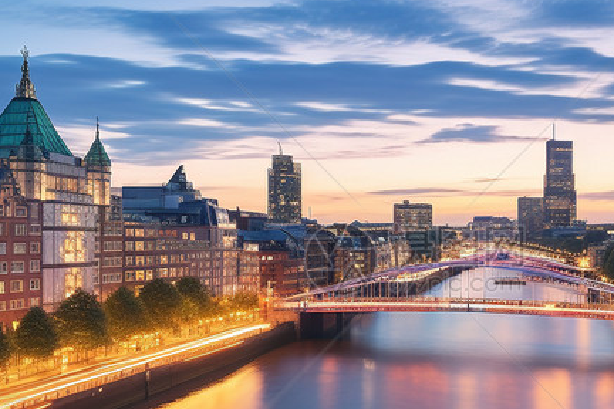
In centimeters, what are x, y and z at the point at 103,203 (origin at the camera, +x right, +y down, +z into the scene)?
(-1718, 6, 7767)

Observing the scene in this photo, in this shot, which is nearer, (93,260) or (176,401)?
(176,401)

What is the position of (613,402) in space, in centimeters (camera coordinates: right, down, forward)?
(1693, 1098, 4648)

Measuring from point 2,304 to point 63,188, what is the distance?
11.9 metres

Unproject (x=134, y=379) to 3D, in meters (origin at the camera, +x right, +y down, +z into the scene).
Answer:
(-9.22, 9.51, 48.27)

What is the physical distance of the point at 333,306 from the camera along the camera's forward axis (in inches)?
2877

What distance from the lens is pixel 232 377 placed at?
58.1 m

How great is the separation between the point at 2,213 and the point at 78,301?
6.77m

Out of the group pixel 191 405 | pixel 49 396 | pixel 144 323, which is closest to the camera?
pixel 49 396

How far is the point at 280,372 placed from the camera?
2344 inches

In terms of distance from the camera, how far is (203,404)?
49085 mm

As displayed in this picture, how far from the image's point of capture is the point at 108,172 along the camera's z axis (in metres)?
82.3

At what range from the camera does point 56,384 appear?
145ft

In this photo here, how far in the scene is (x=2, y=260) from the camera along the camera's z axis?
174ft

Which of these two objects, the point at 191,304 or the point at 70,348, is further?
the point at 191,304

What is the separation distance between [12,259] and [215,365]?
1442cm

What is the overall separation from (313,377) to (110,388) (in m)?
15.9

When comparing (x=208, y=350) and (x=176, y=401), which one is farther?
(x=208, y=350)

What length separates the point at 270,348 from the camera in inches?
2807

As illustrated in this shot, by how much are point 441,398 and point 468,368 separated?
11.7 metres

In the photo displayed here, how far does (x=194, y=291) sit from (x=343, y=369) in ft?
54.0

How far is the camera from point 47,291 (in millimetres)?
56788

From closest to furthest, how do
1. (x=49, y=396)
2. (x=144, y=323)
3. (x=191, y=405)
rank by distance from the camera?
(x=49, y=396) < (x=191, y=405) < (x=144, y=323)
